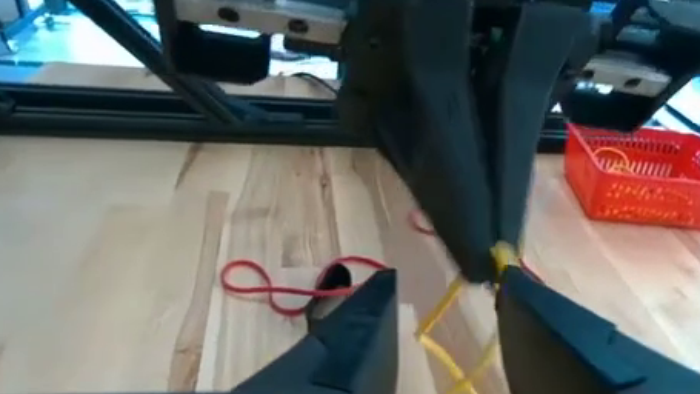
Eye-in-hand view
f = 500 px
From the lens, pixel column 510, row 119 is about 13.5 centimeters away.
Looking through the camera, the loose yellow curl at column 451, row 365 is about 29.7 centimeters away.
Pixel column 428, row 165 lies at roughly 13.2 centimeters from the camera.
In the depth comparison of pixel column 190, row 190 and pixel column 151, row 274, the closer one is pixel column 151, row 274.
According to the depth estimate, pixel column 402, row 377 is 28.9 centimeters from the camera.
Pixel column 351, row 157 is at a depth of 50.1 centimeters.
